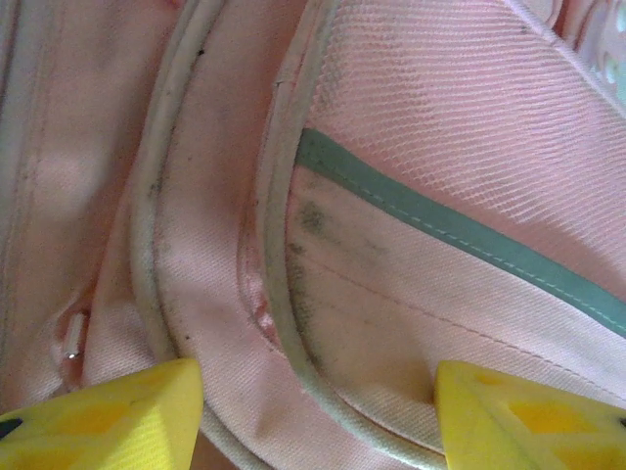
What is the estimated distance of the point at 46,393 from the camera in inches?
3.52

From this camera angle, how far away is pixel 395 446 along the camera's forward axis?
0.10m

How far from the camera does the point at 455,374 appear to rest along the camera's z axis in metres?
0.08

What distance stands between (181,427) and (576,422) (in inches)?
2.93

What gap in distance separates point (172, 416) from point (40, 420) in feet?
0.07

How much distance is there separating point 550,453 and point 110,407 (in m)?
0.07

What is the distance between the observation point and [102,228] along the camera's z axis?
0.09 meters

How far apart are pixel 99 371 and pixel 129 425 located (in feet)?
0.11

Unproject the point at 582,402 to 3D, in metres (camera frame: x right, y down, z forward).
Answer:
(0.047, 0.029, 0.067)

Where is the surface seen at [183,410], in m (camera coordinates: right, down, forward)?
(-0.027, 0.037, 0.082)

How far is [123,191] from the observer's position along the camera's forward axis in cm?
9.5

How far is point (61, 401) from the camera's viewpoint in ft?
0.23

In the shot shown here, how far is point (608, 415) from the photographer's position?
6.4 cm

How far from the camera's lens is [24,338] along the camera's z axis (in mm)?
90

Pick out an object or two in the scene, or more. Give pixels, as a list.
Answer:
- backpack (411,148)
